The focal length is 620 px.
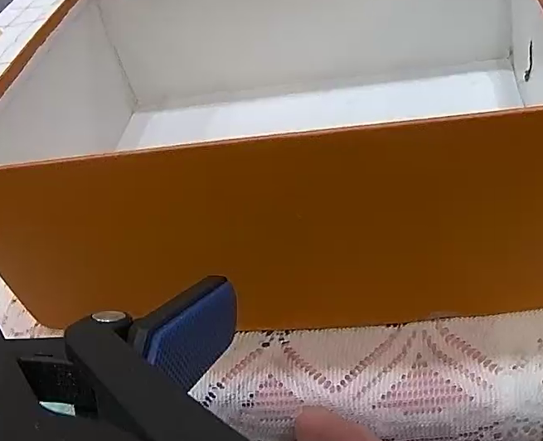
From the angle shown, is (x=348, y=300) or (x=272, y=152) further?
(x=348, y=300)

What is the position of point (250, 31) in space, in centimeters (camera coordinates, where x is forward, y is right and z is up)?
(40.1, -1.6, 12.5)

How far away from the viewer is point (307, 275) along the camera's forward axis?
25.6 centimetres

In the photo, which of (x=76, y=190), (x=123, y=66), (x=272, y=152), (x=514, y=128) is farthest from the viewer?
(x=123, y=66)

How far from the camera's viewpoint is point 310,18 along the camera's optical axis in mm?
387

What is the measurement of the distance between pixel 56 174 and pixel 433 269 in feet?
0.514

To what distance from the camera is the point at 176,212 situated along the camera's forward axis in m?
0.239

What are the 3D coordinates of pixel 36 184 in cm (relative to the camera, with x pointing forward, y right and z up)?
(24.7, -9.9, 1.2)

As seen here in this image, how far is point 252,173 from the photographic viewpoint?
218 mm

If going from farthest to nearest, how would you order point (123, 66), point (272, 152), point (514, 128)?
point (123, 66) → point (272, 152) → point (514, 128)

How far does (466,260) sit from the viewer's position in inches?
9.41

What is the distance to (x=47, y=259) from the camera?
28.5cm

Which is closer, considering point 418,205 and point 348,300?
point 418,205

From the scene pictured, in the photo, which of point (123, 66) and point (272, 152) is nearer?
point (272, 152)

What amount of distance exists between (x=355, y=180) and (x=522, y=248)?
0.076 m

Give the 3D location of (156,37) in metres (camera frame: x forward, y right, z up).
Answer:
(0.417, -0.084, 0.124)

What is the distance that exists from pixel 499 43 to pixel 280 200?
0.238 meters

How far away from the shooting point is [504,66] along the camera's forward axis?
1.267 ft

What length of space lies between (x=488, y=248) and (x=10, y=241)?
22.1 cm

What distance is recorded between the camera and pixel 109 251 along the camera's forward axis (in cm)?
26.6

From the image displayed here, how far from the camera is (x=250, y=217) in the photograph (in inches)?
9.23

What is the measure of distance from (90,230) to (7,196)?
1.73 inches

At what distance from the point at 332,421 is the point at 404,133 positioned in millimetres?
138
